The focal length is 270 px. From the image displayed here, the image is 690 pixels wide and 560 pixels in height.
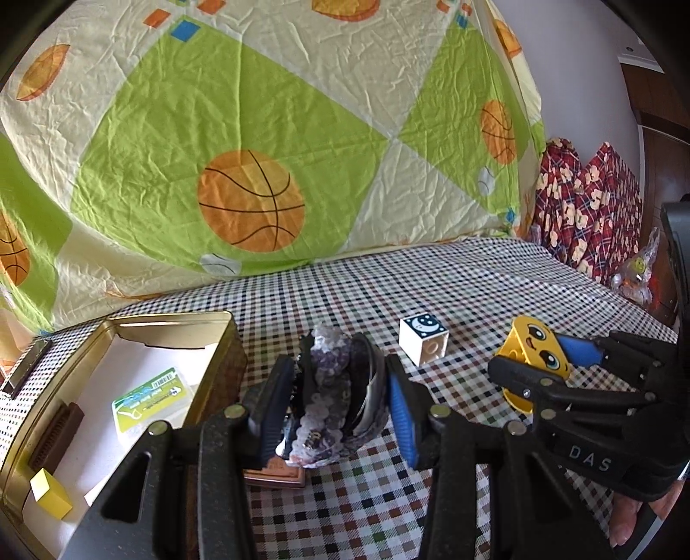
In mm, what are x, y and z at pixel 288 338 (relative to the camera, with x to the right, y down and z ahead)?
(-52, 47, 278)

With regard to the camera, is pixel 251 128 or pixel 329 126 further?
pixel 329 126

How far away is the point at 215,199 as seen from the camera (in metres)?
0.32

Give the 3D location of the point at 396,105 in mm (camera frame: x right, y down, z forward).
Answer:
(100, -318, 351)

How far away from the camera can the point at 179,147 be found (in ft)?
0.89

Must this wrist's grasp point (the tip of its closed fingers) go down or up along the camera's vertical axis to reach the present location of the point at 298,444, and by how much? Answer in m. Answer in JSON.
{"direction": "down", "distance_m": 0.026}

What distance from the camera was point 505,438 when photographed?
0.06 metres

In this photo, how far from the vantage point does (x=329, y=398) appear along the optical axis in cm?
10.1

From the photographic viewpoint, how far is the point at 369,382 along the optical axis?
0.337 feet

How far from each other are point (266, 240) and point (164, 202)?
167 mm

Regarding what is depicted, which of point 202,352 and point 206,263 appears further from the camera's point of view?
point 206,263

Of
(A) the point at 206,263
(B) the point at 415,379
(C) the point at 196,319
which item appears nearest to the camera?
(B) the point at 415,379

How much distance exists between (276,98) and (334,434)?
0.40 metres

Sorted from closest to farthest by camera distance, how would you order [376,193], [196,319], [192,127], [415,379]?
1. [415,379]
2. [196,319]
3. [192,127]
4. [376,193]

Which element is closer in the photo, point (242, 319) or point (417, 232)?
point (242, 319)

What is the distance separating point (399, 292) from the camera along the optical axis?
352 mm

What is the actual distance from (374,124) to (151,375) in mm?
459

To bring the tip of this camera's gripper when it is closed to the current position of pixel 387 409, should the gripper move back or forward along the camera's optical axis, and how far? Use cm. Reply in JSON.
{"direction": "back", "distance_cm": 2.7}

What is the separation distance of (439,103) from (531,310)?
39.6cm

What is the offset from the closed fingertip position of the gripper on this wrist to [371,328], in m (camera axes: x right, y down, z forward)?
(0.038, 0.002, 0.155)

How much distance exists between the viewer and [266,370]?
23.6cm

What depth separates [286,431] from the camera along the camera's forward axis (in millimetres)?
97

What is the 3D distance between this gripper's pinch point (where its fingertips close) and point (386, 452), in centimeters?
8.4

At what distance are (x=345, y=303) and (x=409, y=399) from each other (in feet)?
0.84

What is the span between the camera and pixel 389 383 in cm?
10.3

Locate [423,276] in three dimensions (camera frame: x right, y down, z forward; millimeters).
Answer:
(131, -28, 388)

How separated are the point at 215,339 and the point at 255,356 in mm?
45
